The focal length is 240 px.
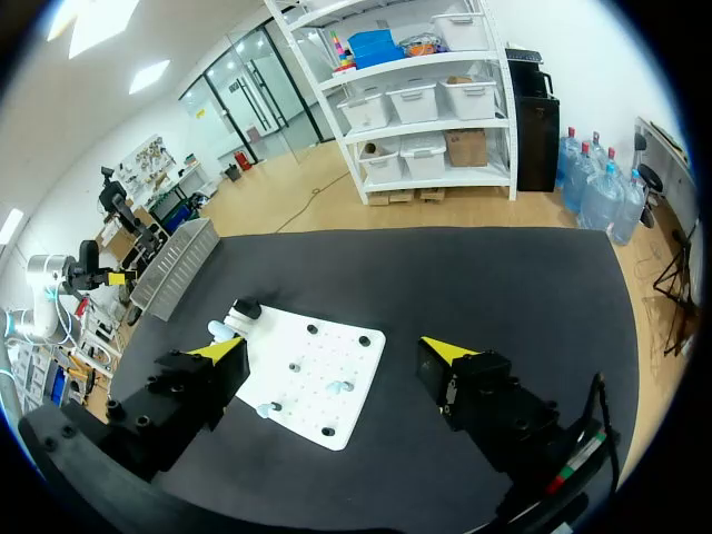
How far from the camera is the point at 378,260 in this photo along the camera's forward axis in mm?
369

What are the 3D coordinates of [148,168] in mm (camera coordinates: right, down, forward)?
(-3180, -1502, 2675)

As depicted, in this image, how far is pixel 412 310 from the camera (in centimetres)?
29.0

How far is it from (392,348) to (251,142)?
14.391ft

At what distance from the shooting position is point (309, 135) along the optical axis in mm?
3314

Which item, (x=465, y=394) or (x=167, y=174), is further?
(x=167, y=174)

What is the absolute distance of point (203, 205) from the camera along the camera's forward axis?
143.77 inches

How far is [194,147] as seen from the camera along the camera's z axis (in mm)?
3414

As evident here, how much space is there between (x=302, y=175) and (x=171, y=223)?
2228 millimetres

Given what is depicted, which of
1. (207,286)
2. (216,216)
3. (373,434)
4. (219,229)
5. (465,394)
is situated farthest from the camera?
(216,216)

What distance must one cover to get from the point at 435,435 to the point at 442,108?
1630mm

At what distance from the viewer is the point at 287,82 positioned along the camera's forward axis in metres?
2.624

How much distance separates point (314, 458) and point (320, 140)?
3.801 metres

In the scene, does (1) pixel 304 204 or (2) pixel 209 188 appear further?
(2) pixel 209 188

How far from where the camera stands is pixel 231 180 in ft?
12.935

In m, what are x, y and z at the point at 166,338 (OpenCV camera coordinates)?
(-0.440, 0.199, 0.445)

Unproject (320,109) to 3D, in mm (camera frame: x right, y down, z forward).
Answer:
(-307, -2219, 2964)

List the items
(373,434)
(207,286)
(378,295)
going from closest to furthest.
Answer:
(373,434) → (378,295) → (207,286)

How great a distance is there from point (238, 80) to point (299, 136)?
1.493 meters

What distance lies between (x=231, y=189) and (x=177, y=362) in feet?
13.465

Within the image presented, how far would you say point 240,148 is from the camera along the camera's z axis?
3770mm

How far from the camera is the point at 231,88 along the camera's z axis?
9.162 ft
